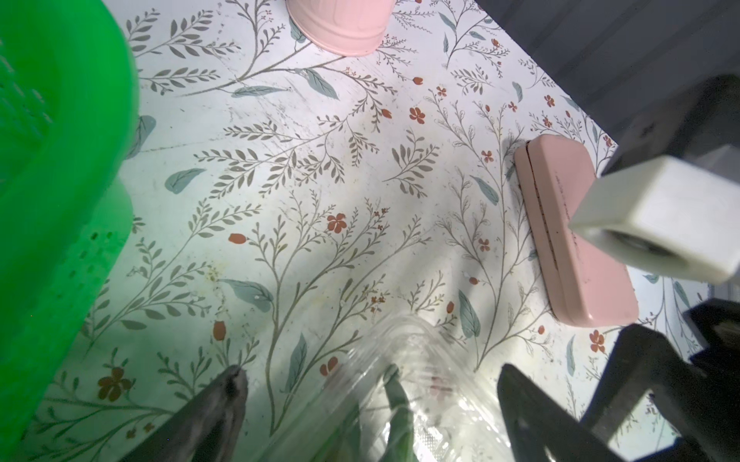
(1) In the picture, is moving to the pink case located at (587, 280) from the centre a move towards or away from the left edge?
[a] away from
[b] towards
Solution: a
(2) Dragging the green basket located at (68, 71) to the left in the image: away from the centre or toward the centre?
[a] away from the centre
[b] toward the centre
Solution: a
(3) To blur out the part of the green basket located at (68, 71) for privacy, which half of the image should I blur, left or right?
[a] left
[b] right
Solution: a
